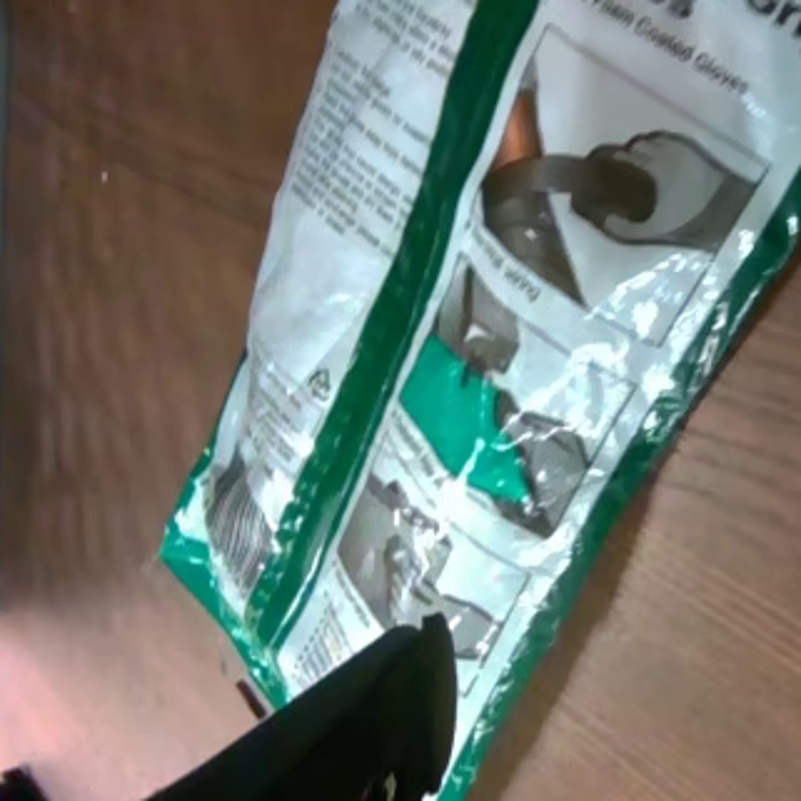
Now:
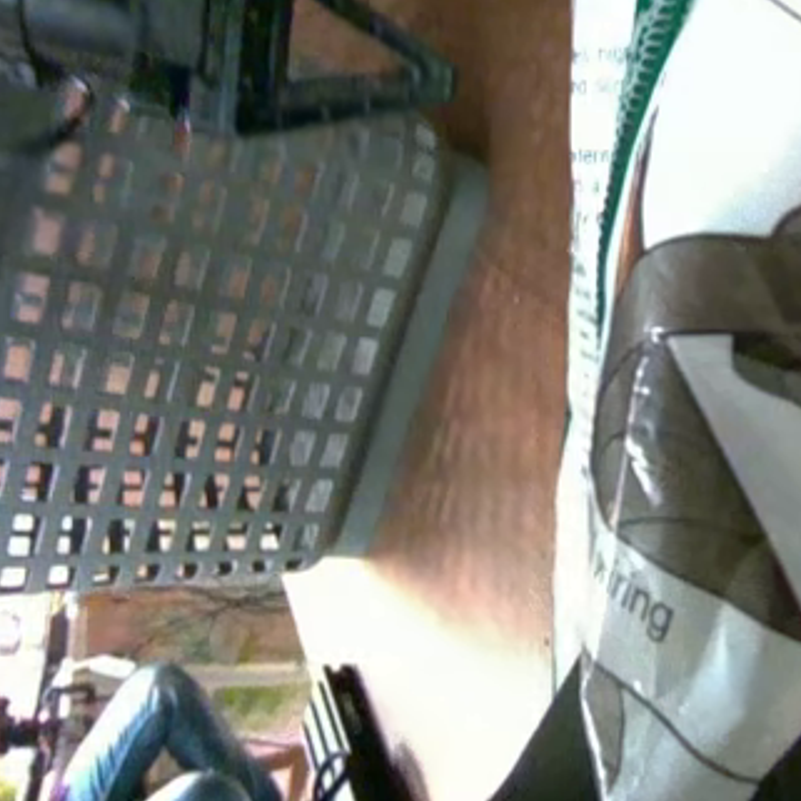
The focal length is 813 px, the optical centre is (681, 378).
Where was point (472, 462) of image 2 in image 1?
[109, 461]
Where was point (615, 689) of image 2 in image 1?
moved
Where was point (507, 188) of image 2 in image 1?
out of view
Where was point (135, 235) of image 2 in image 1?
out of view
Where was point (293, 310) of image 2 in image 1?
out of view
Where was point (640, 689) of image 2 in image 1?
moved
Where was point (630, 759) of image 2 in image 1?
moved
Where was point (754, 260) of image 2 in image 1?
moved
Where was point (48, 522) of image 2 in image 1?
out of view
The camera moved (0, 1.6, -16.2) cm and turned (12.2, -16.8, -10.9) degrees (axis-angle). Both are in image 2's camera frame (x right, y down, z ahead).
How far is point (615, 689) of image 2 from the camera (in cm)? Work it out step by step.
Match in image 1: it moved, so can't triangulate
Estimated depth ≈ 6.2 cm
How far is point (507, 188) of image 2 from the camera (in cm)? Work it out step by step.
Match in image 1: out of view, so can't triangulate
Estimated depth ≈ 54.9 cm
